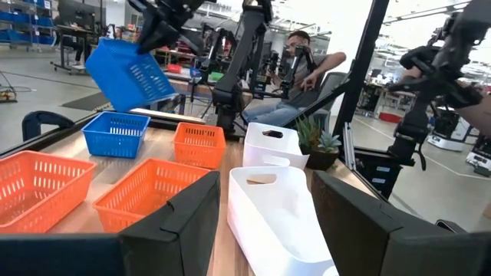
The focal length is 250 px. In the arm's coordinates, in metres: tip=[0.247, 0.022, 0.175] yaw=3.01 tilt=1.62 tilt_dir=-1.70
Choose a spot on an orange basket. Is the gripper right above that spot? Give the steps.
Orange basket: pixel (157, 179)
Spot straight below the gripper: below the picture
Offset right in the picture ≈ -0.136 m
Offset up in the picture ≈ 0.288 m
Picture right, in the arm's axes = (cos(yaw), sin(yaw)) = (cos(3.01), sin(3.01)) = (-0.991, 0.131)
Picture up, in the arm's axes = (-sin(yaw), cos(yaw)) = (-0.131, -0.991)
Move = offset right × picture right + offset up × picture up = -0.136 × (-0.991, 0.131) + 0.288 × (-0.131, -0.991) = (0.097, -0.303) m
Goal = tip + move = (0.247, 0.022) + (0.097, -0.303) = (0.344, -0.281) m
Distance to move = √(0.097² + (-0.303)²) = 0.318 m
Lined up (within 0.02 m)? 0.318 ≥ 0.02, so no
